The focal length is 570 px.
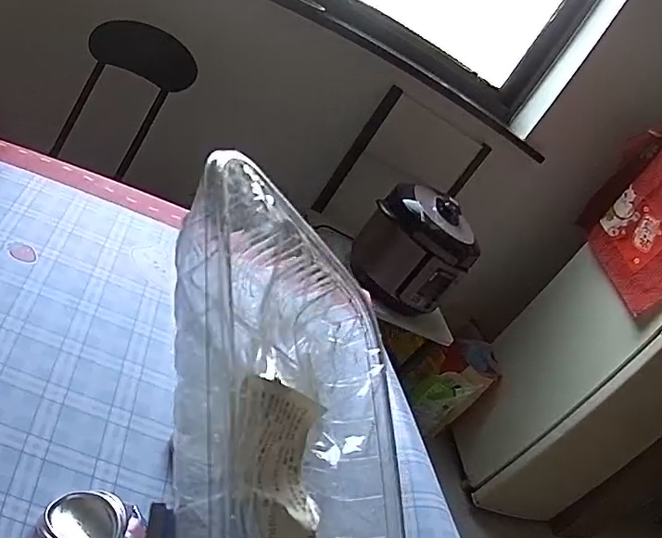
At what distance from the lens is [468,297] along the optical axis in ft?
6.552

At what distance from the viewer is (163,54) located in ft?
3.614

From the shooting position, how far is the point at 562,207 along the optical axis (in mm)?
1822

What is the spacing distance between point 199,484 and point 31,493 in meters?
0.271

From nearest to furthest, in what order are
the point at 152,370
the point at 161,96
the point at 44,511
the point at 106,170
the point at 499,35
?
the point at 44,511
the point at 152,370
the point at 161,96
the point at 106,170
the point at 499,35

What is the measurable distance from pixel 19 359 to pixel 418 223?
1.064 metres

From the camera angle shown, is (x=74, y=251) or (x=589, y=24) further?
(x=589, y=24)

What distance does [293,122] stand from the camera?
148.7 cm

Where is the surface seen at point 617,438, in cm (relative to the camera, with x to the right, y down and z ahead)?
(95.3, 48.1, 163.2)

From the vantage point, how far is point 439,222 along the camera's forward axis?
4.419 feet

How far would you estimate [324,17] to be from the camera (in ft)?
4.302

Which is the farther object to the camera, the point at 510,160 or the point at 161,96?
the point at 510,160

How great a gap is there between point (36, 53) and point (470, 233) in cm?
114.2

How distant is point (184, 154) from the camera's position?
147.3 centimetres

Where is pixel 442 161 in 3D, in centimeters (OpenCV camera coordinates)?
(33.5, -32.0, 165.5)

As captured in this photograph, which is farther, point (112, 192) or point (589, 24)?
point (589, 24)

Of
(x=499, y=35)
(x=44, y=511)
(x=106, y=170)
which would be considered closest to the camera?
(x=44, y=511)

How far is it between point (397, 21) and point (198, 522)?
160.5 centimetres

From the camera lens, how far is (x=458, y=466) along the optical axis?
1.875 metres

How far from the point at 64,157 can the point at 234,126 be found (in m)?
0.450

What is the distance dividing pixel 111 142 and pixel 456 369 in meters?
1.218

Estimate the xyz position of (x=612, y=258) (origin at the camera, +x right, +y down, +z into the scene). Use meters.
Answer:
(0.871, -0.071, 1.612)

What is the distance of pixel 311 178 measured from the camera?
1607mm
